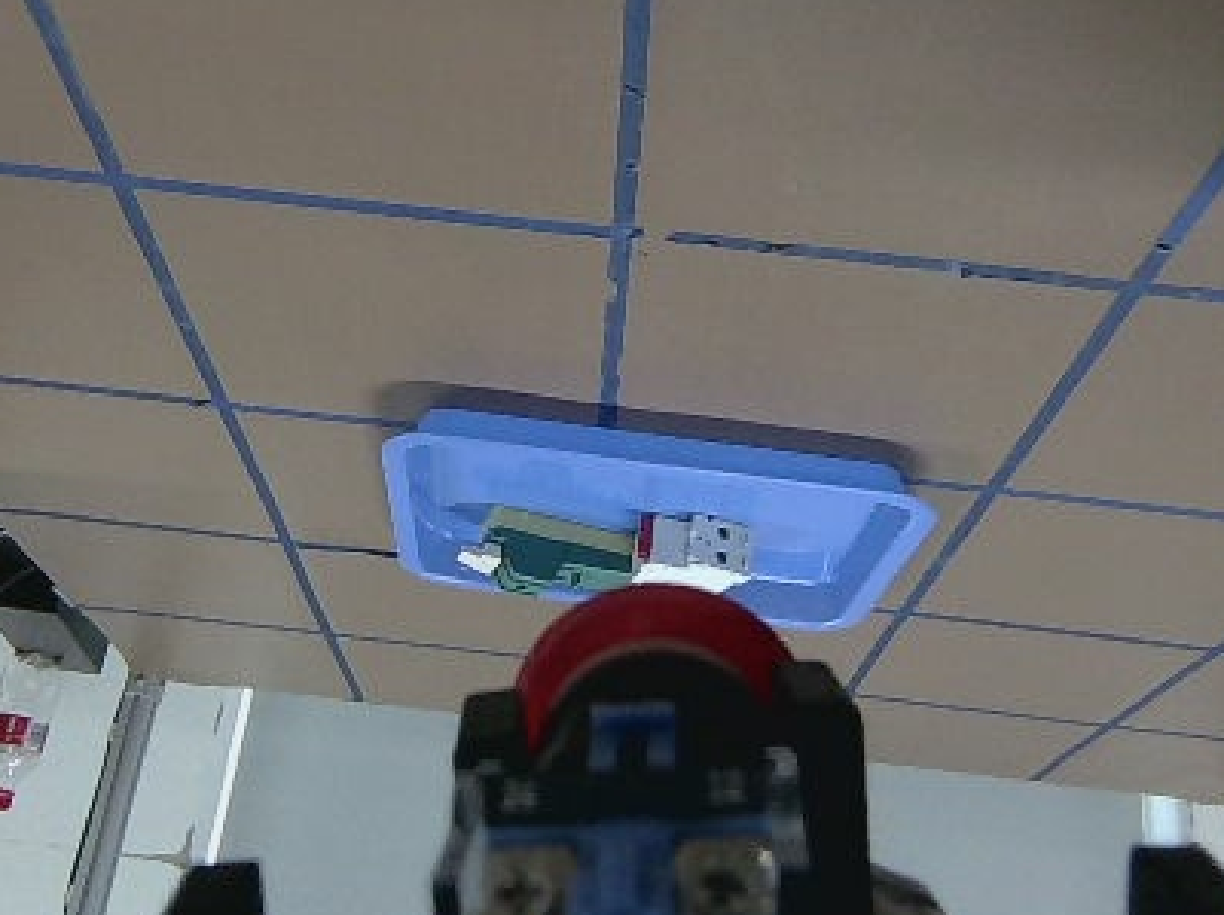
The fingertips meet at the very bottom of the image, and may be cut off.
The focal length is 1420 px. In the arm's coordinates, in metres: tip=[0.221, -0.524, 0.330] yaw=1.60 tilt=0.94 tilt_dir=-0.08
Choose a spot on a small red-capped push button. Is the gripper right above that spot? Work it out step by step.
Small red-capped push button: pixel (645, 818)
Where the gripper would land: (703, 708)
Error right in the picture ~ -0.006 m
Error up in the picture ~ 0.017 m, after correcting for the viewing angle (in raw pixels, the point is below the landing spot)
Picture right, in the arm's axes = (cos(yaw), sin(yaw)) = (cos(1.60), sin(1.60)) = (-0.029, 1.000)
Picture up, in the arm's axes = (-sin(yaw), cos(yaw)) = (-1.000, -0.029)
Move = error right * picture right + error up * picture up = -0.006 * (-0.029, 1.000) + 0.017 * (-1.000, -0.029) = (-0.017, -0.006) m
Goal = tip + move = (0.221, -0.524) + (-0.017, -0.006) = (0.204, -0.530) m
Length of the move = sqrt((-0.017)**2 + (-0.006)**2) = 0.018 m
Lined up (within 0.02 m)? 0.018 < 0.02, so yes
